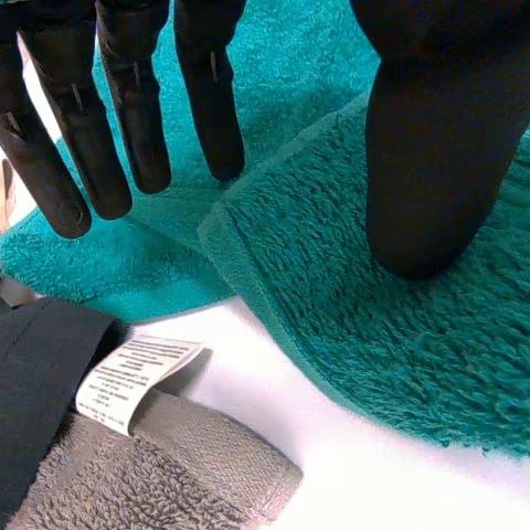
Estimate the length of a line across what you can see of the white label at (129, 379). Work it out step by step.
Real size ≈ 3.9 cm
Opposite edges: (96, 419), (164, 339)
Apparent size = √((164 - 96)² + (419 - 339)²) = 105 px
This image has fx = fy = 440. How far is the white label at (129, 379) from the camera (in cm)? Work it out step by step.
Distance from the camera = focal length · real size / apparent size = 440 · 3.9 / 105 = 16.3 cm
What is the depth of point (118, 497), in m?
0.132
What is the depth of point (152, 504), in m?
0.127
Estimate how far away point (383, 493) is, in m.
0.114
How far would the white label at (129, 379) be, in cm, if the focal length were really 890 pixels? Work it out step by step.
Distance from the camera = focal length · real size / apparent size = 890 · 3.9 / 105 = 33.1 cm
